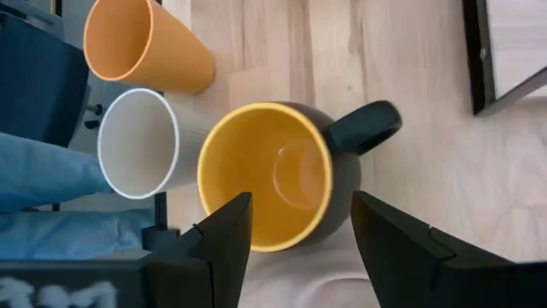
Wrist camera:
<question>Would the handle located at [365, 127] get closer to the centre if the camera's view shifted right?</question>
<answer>yes</answer>
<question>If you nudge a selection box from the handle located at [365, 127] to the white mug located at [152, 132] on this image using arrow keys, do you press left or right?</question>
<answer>left</answer>
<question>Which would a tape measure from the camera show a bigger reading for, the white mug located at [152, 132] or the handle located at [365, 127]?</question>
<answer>the white mug</answer>
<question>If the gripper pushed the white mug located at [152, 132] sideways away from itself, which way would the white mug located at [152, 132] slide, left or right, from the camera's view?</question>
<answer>left</answer>
